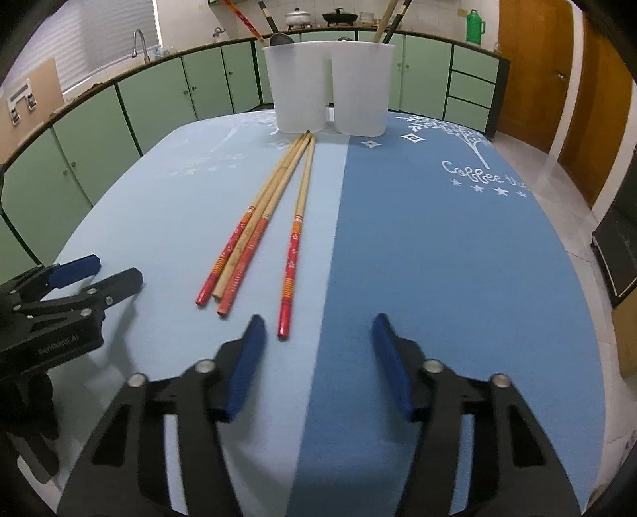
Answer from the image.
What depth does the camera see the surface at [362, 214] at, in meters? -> 0.179 m
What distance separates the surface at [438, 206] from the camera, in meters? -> 0.183 m
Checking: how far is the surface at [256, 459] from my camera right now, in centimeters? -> 8.3 cm
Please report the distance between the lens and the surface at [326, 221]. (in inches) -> 6.9 in
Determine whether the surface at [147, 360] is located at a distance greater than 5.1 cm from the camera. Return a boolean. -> True
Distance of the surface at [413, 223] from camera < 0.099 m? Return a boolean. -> False
